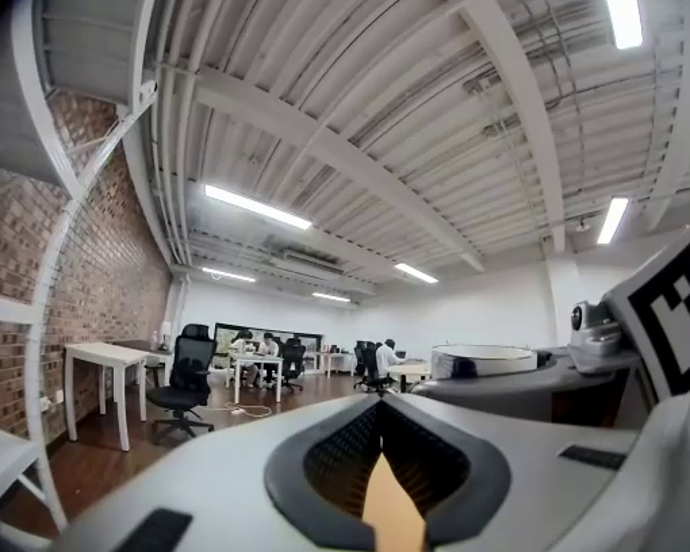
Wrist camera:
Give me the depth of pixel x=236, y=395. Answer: Roughly 251 centimeters.
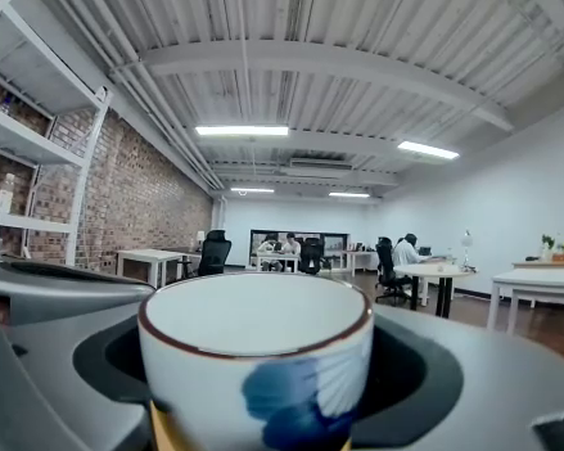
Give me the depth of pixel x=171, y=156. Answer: Roughly 281 centimeters.
